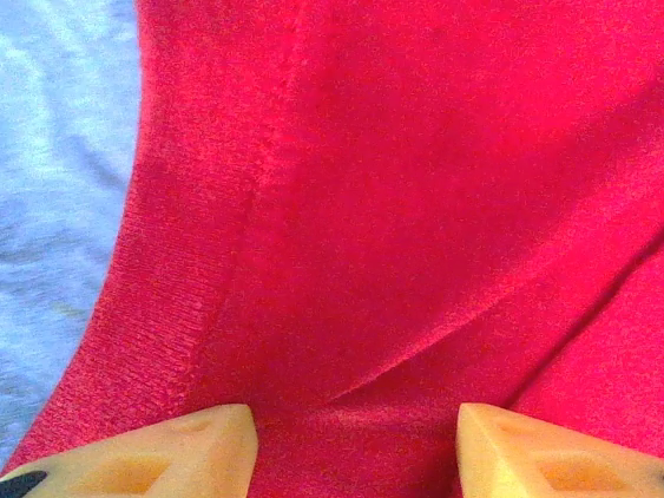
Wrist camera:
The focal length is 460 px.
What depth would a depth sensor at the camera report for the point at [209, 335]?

About 3.4 inches.

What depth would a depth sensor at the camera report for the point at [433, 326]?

About 3.6 inches.

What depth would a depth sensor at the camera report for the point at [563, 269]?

About 3.7 inches.

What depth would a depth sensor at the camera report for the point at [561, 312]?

About 3.7 inches.

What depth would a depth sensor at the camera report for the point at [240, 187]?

About 3.3 inches.

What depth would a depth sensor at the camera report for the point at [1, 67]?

About 3.2 inches.

